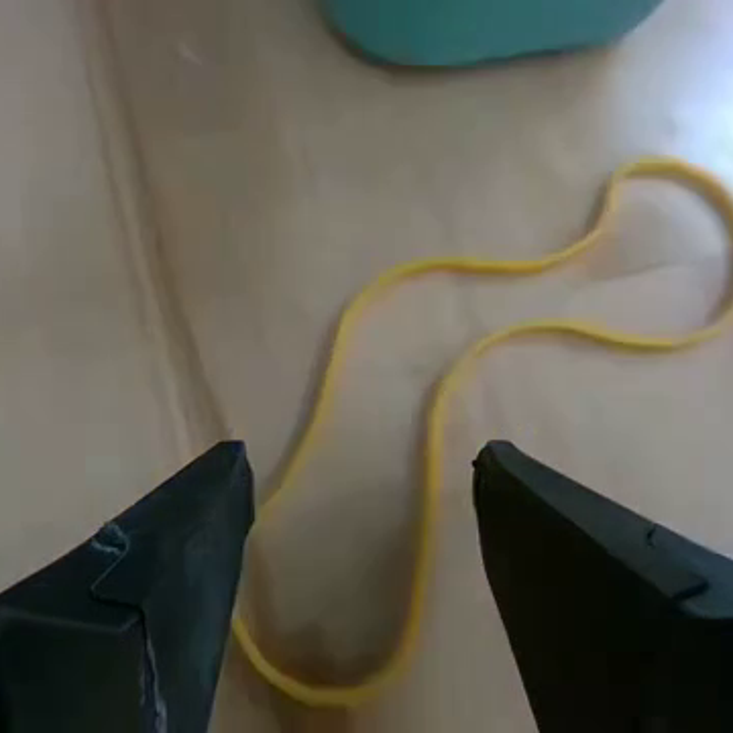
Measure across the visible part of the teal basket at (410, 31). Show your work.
Real span ≈ 6.9 cm
Edges: (341, 33), (624, 33)
Span in the image = 624 − 341 = 283 px
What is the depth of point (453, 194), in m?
0.141
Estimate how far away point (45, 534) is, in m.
0.108
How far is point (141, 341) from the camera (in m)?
0.123
